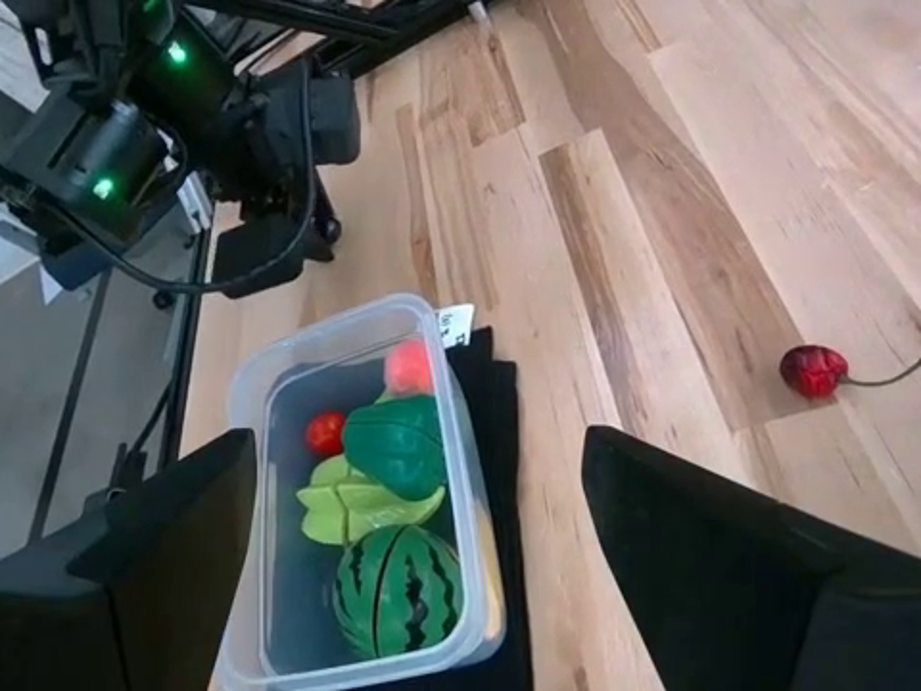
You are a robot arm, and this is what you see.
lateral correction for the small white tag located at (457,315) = right
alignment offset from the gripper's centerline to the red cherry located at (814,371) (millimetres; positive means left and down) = (-176, 46)
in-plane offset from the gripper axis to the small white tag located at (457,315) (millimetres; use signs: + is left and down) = (-43, 64)
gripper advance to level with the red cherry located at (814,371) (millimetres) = 146
